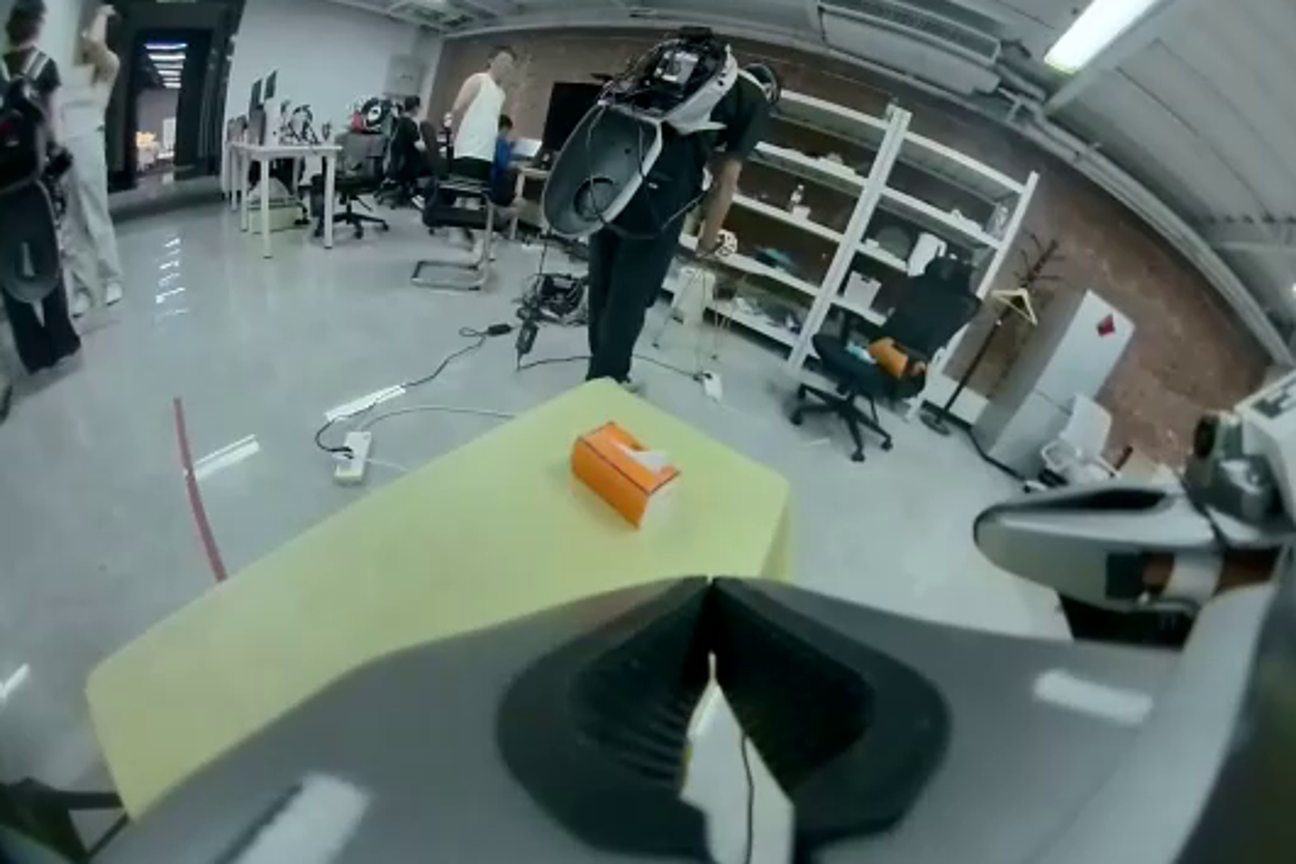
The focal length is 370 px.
Does the box fit in 1.5 inches of space side to side? True or false?
Answer: false
Report the depth value at the box.
Answer: 19.8 inches
How far does the camera sit from the person?
Answer: 43.1 inches
